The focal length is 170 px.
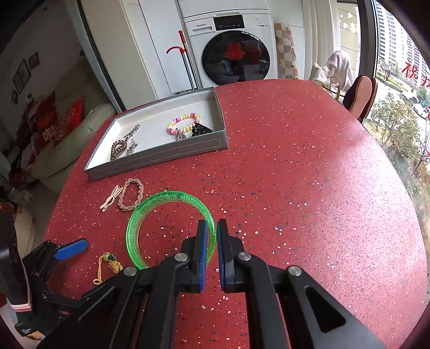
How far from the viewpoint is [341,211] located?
15.4 centimetres

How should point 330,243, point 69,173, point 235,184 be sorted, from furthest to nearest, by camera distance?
point 69,173, point 235,184, point 330,243

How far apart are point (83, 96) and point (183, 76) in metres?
0.927

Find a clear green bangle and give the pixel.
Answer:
(161, 197)

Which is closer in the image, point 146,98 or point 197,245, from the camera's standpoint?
point 197,245

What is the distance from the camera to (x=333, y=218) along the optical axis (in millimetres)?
153

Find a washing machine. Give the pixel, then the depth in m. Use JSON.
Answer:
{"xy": [231, 53], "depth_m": 0.883}

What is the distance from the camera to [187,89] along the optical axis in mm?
1168

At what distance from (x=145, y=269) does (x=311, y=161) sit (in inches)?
9.37

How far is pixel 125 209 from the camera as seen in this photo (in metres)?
0.218

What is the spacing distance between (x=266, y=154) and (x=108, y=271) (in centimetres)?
27.9

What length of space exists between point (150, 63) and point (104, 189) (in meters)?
0.973

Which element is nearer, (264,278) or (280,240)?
(264,278)

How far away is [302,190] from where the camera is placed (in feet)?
0.608

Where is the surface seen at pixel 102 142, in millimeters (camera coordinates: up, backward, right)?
(100, -331, -262)

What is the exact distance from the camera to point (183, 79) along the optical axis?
108.3 cm

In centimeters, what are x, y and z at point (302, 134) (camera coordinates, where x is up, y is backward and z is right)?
(8.5, -24.6, 15.8)

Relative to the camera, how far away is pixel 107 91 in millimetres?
844

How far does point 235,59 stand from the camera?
0.913 metres
